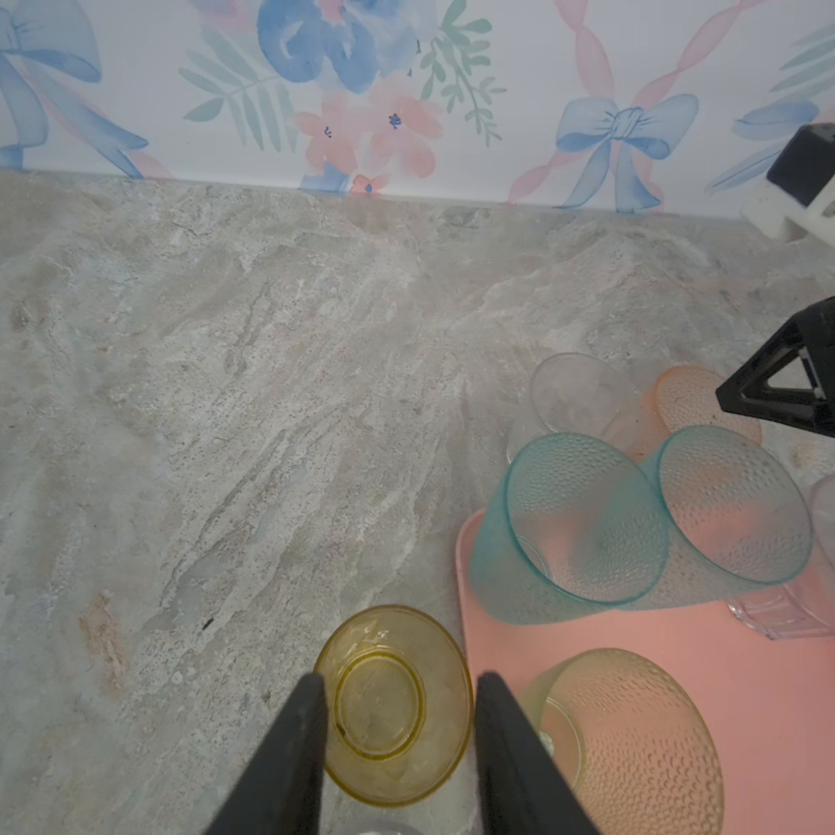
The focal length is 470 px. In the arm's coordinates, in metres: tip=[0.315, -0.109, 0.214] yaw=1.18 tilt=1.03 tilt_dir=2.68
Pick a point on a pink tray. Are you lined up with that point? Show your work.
Pink tray: pixel (808, 737)
Going straight down, the gripper lands at: (358, 729)
Error right in the image: about 0.281 m
Error up in the image: about -0.004 m
Image right, in the arm's axes = (cos(yaw), sin(yaw)) = (cos(1.18), sin(1.18)) = (0.381, 0.925)
Image up, in the arm's axes = (-sin(yaw), cos(yaw)) = (-0.925, 0.381)
Move = error right * image right + error up * image up = 0.281 * (0.381, 0.925) + (-0.004) * (-0.925, 0.381) = (0.111, 0.258) m
Goal = tip + move = (0.315, -0.109) + (0.111, 0.258) = (0.426, 0.149) m
Distance to move = sqrt(0.111^2 + 0.258^2) = 0.281 m
Lined up (within 0.02 m)? 0.281 >= 0.02, so no
